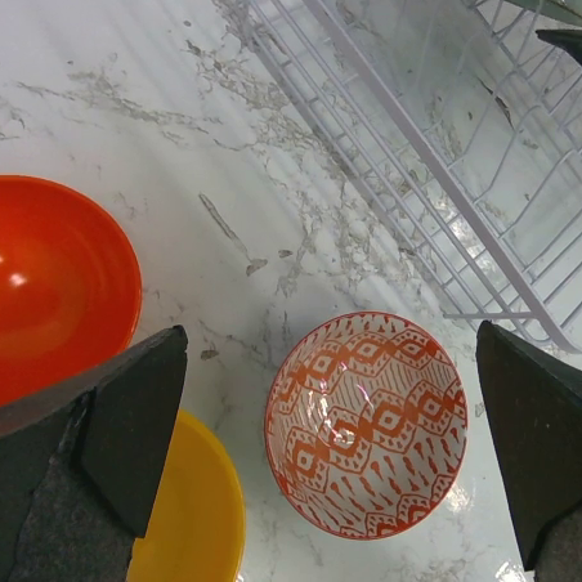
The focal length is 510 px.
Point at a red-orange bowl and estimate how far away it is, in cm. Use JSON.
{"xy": [13, 291], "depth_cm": 25.4}
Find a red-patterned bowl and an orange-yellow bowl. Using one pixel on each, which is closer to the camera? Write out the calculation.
Red-patterned bowl: at (367, 420), depth ≈ 31.5 cm
Orange-yellow bowl: at (193, 505), depth ≈ 24.5 cm
Comparison: 24.5 < 31.5
Closer: orange-yellow bowl
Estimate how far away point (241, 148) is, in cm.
33.3
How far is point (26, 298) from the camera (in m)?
0.26
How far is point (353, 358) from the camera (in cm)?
31.4
